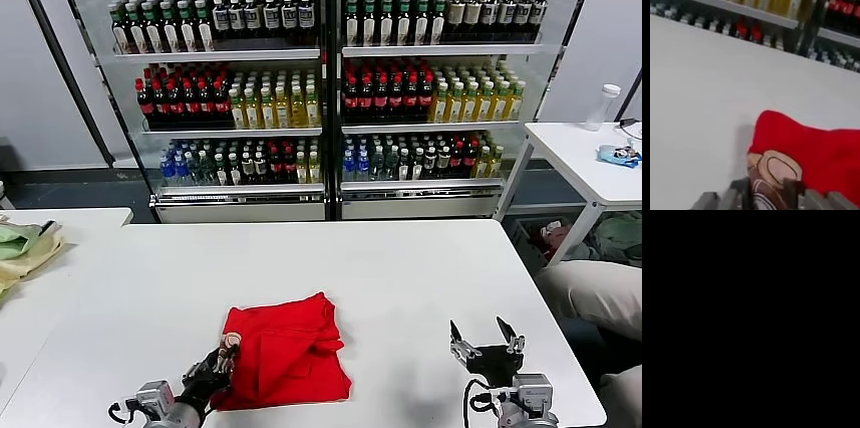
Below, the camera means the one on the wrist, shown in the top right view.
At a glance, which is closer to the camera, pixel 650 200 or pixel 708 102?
pixel 650 200

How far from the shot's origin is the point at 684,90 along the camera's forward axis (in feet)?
1.159

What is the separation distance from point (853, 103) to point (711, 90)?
9.89 inches

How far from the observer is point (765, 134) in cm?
29.1

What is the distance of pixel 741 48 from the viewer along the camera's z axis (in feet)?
1.770

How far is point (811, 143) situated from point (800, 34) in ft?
3.475

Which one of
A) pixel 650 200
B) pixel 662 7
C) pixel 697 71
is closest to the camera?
pixel 650 200

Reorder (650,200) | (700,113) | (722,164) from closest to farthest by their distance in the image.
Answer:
(650,200)
(722,164)
(700,113)

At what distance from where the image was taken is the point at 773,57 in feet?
1.788

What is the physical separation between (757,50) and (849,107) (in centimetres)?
22.1

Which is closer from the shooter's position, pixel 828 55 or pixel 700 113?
pixel 700 113

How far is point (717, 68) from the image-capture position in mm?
435

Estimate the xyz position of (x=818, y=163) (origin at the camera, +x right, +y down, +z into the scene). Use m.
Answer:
(0.069, 0.064, 0.284)

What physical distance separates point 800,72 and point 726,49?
149 millimetres

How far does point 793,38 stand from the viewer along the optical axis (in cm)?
136.2

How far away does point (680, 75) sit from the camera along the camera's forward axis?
15.09 inches

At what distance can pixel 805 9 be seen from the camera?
1261 mm

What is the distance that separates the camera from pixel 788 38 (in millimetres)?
1449

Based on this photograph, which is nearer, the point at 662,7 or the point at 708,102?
the point at 708,102

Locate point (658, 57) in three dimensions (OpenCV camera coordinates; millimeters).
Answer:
(-148, -71, 410)

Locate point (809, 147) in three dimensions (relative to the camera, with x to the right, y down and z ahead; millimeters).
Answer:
(60, 47, 294)

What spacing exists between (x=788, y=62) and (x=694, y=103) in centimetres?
27.2

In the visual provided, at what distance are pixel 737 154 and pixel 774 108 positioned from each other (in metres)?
0.120
